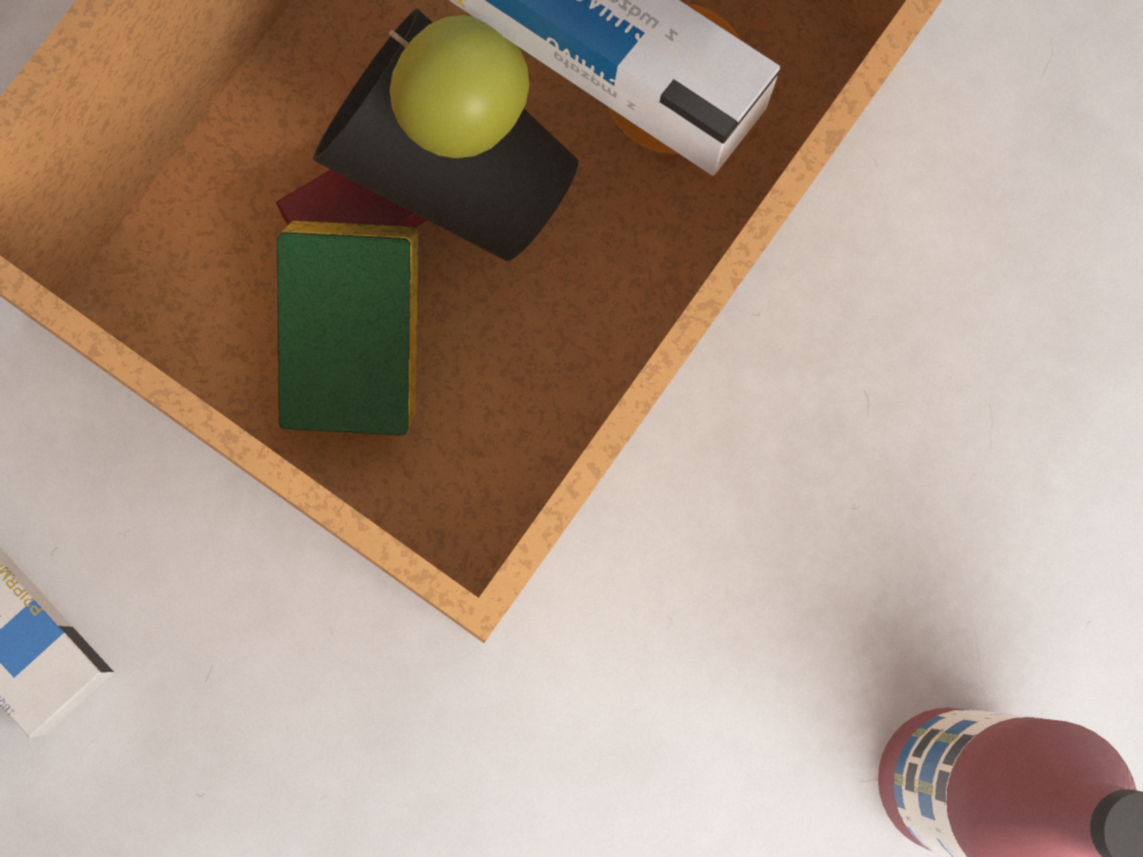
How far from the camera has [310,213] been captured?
1006mm

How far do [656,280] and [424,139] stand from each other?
0.661 feet

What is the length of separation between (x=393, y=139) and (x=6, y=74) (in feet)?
0.83

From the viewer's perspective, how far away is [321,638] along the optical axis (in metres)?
1.01

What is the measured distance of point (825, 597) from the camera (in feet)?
3.38

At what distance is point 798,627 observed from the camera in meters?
1.03

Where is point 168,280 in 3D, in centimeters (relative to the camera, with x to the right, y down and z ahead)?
(-21.5, -7.9, 102.9)

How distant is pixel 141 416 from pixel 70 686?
14.8 centimetres

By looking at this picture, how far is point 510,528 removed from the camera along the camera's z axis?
102.3cm

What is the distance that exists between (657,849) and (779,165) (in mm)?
372

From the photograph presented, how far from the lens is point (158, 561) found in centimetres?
101.5

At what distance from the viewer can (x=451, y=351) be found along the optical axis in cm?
103.2

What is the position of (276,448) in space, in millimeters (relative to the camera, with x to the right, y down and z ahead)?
(-156, 11, 1022)

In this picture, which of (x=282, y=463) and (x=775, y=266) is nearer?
(x=282, y=463)

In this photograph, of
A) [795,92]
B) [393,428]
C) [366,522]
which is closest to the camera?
[366,522]

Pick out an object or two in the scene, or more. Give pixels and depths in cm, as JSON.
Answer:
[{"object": "cup", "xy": [444, 188], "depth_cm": 94.2}]

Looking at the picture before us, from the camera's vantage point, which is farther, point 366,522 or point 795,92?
point 795,92

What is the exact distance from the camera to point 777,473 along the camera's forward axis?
1036 mm
